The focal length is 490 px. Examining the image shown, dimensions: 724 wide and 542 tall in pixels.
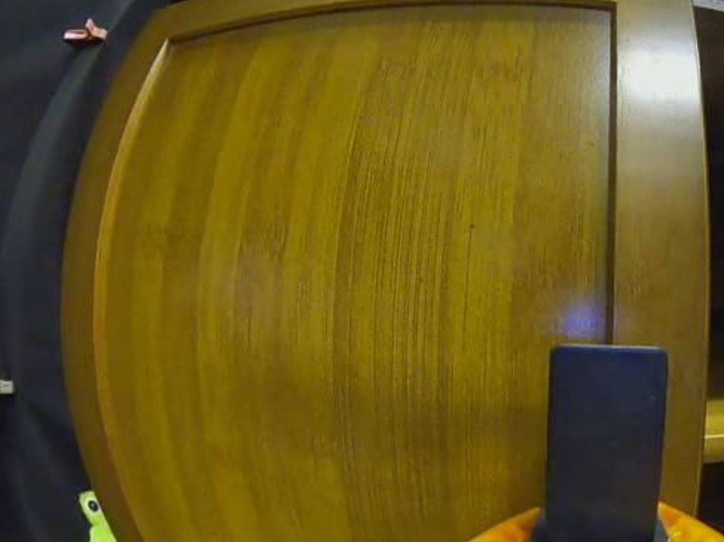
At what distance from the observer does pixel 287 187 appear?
17.5 cm

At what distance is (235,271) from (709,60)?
0.852 ft

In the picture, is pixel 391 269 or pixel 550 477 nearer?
pixel 550 477

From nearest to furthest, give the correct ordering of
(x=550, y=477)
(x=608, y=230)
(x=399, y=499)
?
(x=550, y=477) → (x=608, y=230) → (x=399, y=499)

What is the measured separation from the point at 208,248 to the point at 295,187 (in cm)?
4.5

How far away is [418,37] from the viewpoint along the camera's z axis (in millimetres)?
162

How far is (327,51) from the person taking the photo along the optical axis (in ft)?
0.575

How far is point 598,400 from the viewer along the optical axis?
0.100 meters

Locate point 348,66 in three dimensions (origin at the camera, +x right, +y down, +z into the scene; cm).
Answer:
(-1.3, -8.7, 17.1)

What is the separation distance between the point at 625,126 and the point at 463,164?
0.056 metres

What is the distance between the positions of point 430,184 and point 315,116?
0.057m

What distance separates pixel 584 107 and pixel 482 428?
12.7 centimetres

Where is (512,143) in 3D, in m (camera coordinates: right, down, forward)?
(0.047, -0.048, 0.146)

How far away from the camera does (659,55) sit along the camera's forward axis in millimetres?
129

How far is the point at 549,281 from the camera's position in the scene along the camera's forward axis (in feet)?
0.457

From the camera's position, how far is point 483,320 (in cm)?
14.6

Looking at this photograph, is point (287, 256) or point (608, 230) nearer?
point (608, 230)

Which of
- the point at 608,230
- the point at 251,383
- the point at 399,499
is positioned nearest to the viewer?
the point at 608,230

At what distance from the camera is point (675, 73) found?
12.7 cm

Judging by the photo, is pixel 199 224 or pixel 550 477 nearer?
pixel 550 477

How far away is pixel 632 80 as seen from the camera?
13.2cm

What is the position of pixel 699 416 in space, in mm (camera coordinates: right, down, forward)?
(103, 55, 116)
